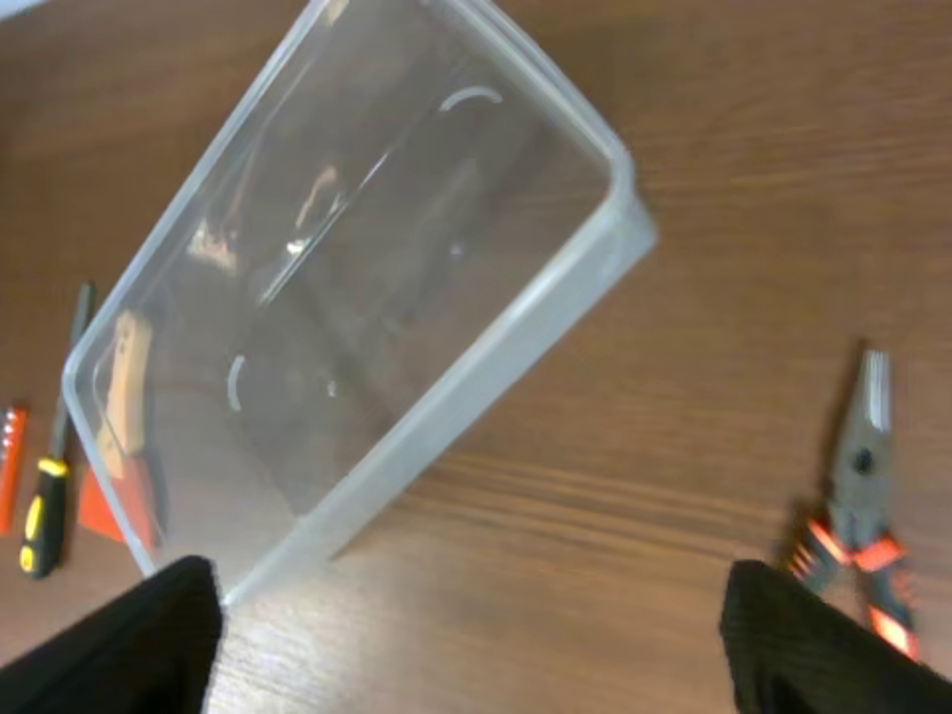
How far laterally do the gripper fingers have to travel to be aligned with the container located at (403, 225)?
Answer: 4.3 centimeters to the left
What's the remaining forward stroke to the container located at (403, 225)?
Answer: 31.6 centimeters
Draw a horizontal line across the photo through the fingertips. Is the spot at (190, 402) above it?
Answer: yes
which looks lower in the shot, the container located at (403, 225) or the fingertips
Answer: the fingertips
